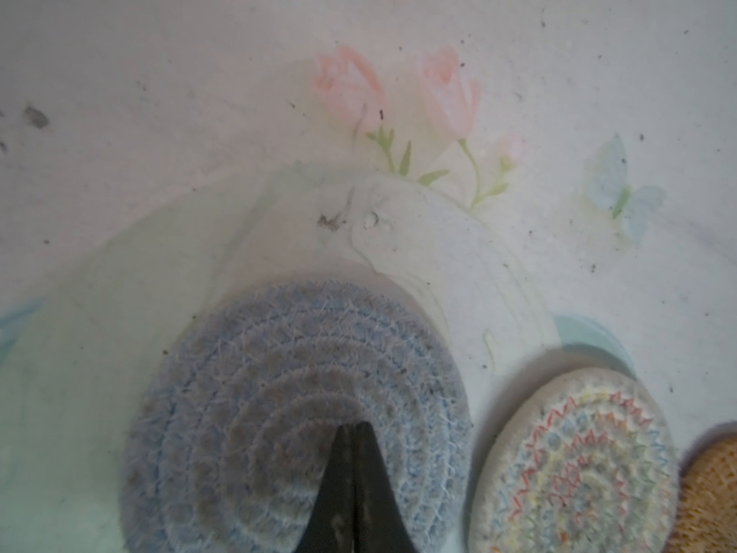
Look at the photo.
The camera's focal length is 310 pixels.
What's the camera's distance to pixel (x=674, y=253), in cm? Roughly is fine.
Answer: 15 centimetres
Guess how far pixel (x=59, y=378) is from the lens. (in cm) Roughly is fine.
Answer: 8 centimetres
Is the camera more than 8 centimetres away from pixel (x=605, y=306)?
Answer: yes
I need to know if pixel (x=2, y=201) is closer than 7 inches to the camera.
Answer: yes
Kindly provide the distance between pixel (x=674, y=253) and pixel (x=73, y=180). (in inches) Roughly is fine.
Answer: 9 inches
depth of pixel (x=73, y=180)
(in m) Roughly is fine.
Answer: 0.08 metres
